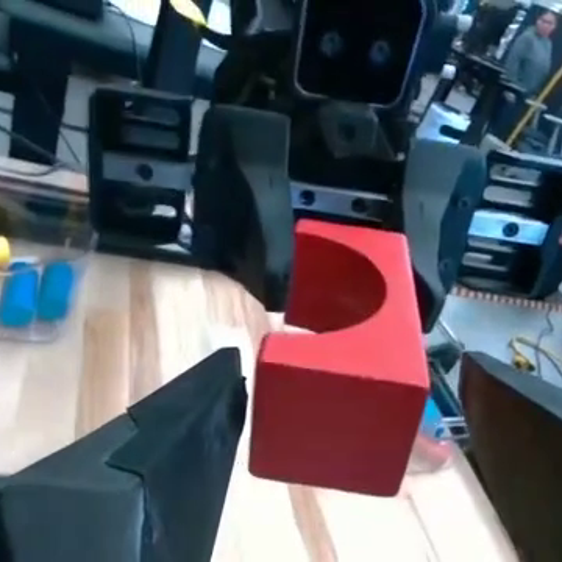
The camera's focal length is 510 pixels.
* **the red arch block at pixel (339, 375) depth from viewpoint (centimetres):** 8.5
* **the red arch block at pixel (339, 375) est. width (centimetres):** 2.9
